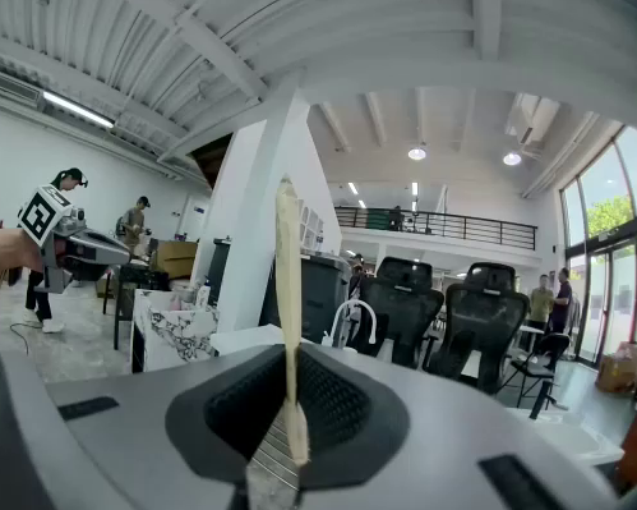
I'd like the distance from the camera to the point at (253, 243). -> ~1.17 m
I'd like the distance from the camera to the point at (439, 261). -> ~5.31 m
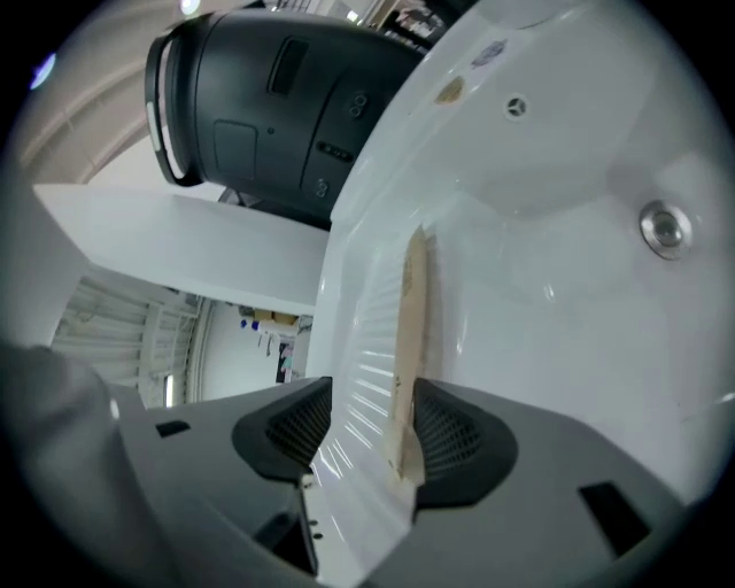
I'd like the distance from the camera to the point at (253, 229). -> ~0.40 m
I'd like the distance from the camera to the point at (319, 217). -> ~0.51 m
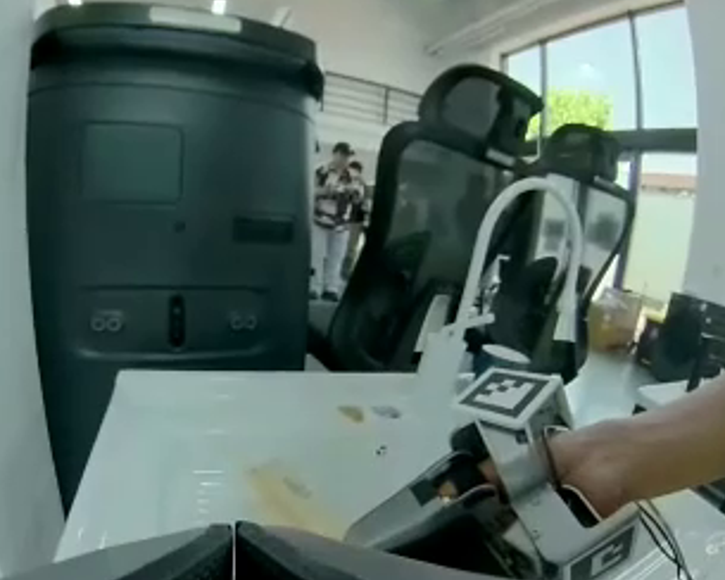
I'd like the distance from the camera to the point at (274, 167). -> ~0.59 m
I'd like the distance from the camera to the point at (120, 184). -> ~0.44 m
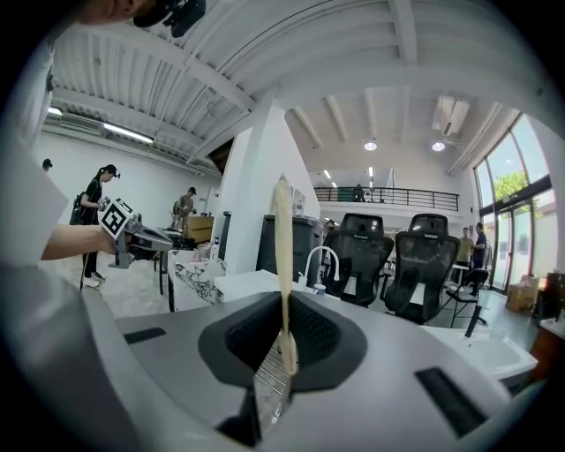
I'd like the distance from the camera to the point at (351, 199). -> ~5.61 m
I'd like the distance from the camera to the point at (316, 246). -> ~1.25 m
